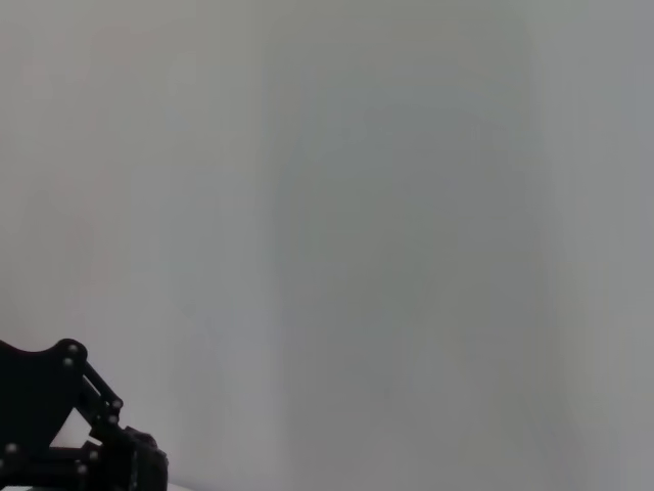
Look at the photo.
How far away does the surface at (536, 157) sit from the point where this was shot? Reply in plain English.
Roughly 15 inches from the viewpoint.
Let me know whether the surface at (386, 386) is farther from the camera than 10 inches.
Yep
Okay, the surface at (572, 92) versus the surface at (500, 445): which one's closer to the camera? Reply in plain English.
The surface at (572, 92) is the nearer one.
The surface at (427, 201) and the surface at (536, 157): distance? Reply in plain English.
3 inches
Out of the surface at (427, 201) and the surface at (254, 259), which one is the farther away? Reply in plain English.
Looks like the surface at (254, 259).
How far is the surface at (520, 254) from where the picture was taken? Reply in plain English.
The camera is 15 inches from the surface at (520, 254).
